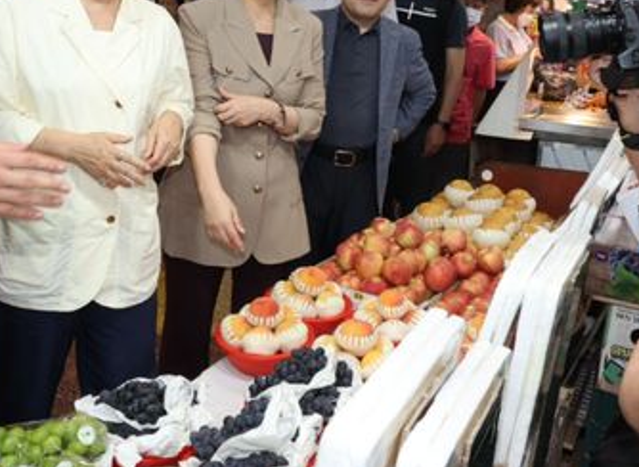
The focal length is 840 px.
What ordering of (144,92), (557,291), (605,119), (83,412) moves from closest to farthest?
(557,291) < (83,412) < (144,92) < (605,119)

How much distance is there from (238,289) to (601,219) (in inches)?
50.0

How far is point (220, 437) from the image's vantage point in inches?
66.1

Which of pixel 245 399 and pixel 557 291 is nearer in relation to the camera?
pixel 557 291

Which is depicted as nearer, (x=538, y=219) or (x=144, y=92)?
(x=144, y=92)

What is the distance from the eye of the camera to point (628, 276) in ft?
7.90

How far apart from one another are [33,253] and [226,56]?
937mm

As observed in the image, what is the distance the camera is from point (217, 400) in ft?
6.50

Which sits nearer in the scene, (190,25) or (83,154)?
(83,154)

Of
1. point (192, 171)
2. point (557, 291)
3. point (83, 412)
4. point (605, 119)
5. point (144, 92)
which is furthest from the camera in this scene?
point (605, 119)

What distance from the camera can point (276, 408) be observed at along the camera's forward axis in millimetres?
1692

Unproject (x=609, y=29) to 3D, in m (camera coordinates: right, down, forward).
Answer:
(0.78, -0.54, 2.16)

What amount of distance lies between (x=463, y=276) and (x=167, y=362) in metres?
1.05

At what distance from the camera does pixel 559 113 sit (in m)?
4.97

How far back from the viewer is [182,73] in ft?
8.09

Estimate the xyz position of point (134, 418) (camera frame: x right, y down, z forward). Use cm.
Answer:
(-36, 36, 175)

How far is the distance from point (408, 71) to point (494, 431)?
8.26ft

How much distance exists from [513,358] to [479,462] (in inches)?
14.0

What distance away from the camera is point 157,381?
185 cm

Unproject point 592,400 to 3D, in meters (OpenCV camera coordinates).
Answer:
(0.83, 0.50, 2.57)

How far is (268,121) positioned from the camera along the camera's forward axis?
2.75 m

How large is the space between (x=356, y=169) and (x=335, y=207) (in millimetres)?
179

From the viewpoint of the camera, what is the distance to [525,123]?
182 inches
